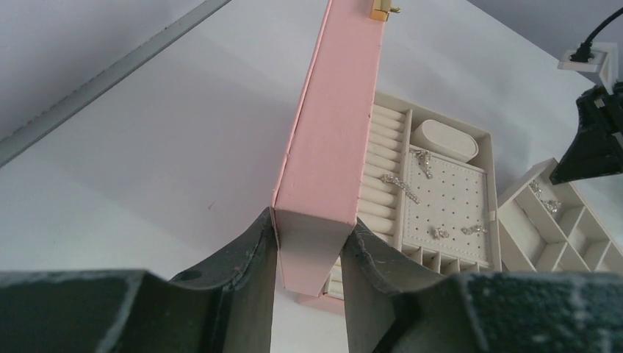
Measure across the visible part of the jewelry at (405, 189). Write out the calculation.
Actual size ~ 4.2 cm
Edge pixels: (383, 175), (419, 198)
Apparent size = sqrt((419 - 383)**2 + (198 - 175)**2) = 43 px
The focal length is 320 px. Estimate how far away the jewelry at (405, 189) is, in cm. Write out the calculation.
Distance = focal length * actual size / apparent size = 320 * 4.2 / 43 = 31.3 cm
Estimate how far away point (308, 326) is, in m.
0.307
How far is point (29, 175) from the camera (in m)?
0.296
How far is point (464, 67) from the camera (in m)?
0.552
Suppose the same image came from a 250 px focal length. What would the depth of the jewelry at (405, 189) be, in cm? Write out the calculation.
Distance = focal length * actual size / apparent size = 250 * 4.2 / 43 = 24.4 cm
